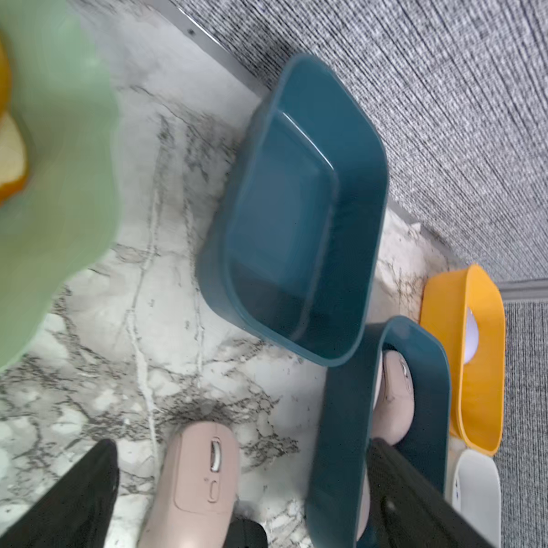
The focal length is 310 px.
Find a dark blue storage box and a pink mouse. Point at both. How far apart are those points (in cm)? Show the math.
Dark blue storage box: at (286, 261), depth ≈ 31.5 cm
Pink mouse: at (191, 512), depth ≈ 20.9 cm
Offset across the image ≈ 18.5 cm
Depth offset = 31.5 − 20.9 = 10.6 cm
Total distance = √(offset across the image² + depth offset²) = √(18.5² + 10.6²) = 21.3 cm
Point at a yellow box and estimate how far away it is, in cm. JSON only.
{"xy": [462, 290], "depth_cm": 41.7}
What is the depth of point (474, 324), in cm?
47.3
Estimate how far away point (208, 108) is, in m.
0.278
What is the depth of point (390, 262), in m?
0.430
